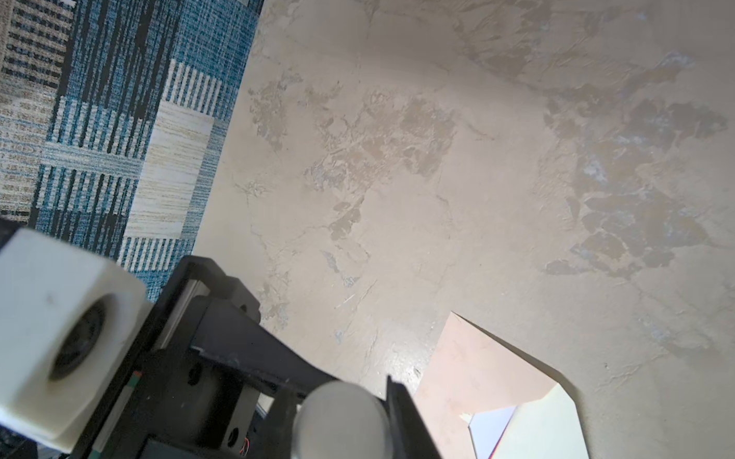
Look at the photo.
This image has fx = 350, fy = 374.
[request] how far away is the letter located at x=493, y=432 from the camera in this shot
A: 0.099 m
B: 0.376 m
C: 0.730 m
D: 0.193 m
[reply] B
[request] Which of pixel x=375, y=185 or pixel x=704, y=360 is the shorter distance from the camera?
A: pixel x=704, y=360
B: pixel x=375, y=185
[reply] A
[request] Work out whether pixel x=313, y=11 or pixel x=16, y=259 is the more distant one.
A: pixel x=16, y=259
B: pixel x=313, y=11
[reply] B
